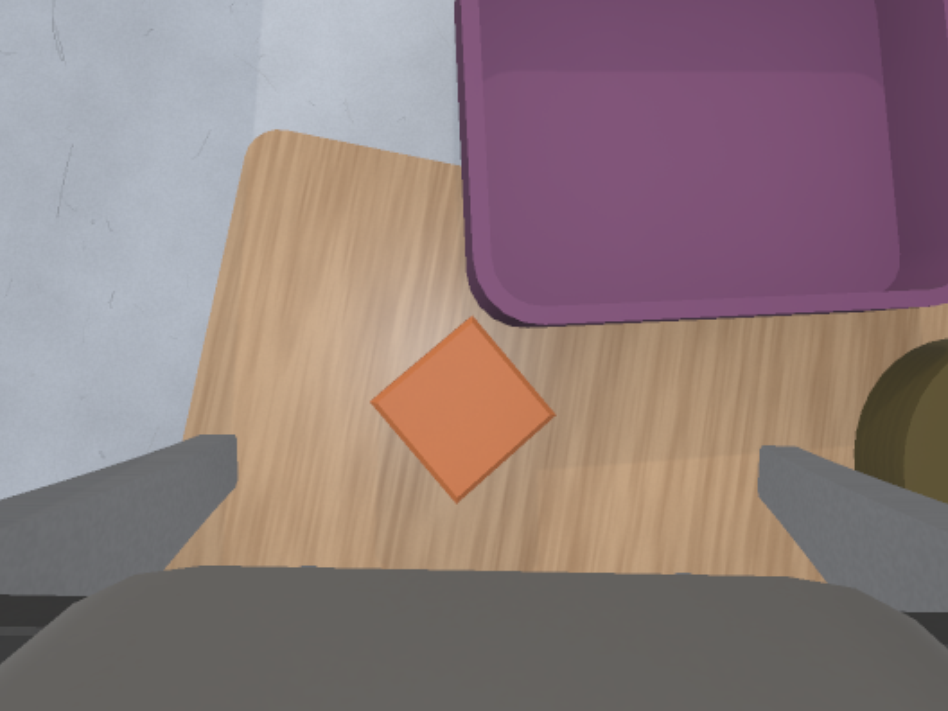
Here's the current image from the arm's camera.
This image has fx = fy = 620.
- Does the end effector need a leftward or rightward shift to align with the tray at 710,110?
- Right, judging by the image.
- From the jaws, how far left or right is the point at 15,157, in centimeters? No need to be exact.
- 12 cm left, approximately.
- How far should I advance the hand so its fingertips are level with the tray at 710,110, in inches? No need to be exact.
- Around 2 in forward.
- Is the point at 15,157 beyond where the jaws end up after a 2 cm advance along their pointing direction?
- Yes
